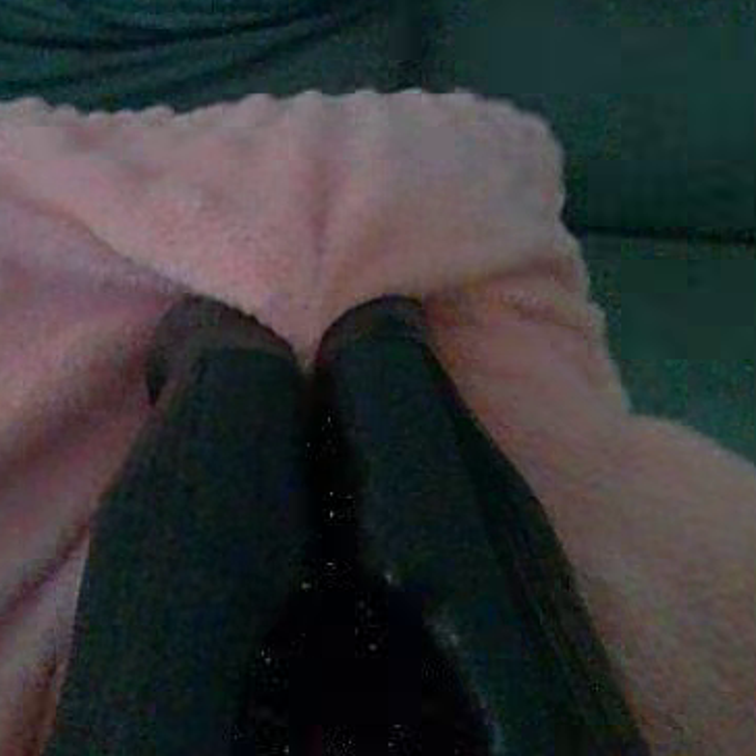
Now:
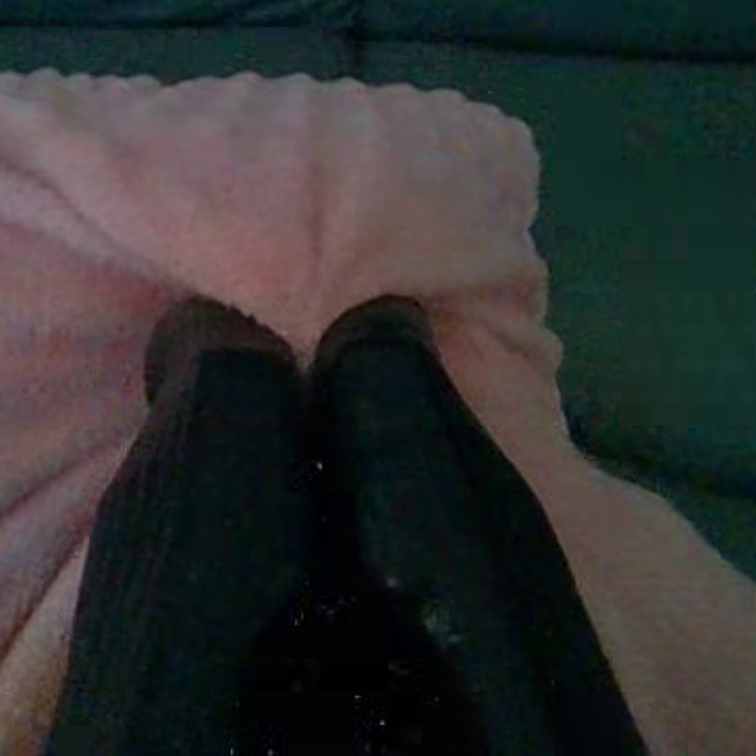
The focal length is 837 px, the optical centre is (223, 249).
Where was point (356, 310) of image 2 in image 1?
on the gripper
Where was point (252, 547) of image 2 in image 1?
on the gripper
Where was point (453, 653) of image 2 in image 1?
on the gripper
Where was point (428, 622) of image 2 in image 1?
on the gripper
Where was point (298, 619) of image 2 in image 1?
on the gripper
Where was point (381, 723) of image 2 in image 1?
on the gripper
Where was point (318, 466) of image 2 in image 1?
on the gripper
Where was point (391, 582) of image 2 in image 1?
on the gripper
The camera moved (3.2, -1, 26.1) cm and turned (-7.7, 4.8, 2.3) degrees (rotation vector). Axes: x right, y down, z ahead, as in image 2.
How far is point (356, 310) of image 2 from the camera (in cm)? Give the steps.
Match in image 1: it moves with the camera, so can't triangulate
Depth ≈ 9.0 cm
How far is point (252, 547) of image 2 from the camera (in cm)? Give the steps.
Match in image 1: it moves with the camera, so can't triangulate
Depth ≈ 5.9 cm
